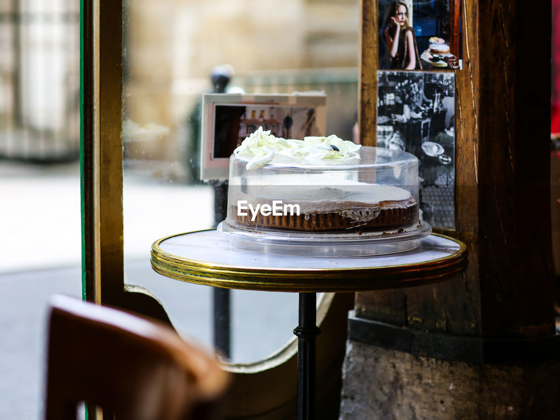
The picture puts the cake crust at a depth of 1.44 metres.
The picture puts the brass table edge at (308, 275) at a depth of 1.33 metres.
The picture puts the wooden post base at a depth of 1.72 metres.
The picture puts the photograph on wall at (421, 134) at a depth of 1.75 metres.
The picture puts the glass cake cloche at a depth of 1.46 metres.
The picture puts pixel (473, 180) at a depth of 1.68 metres.
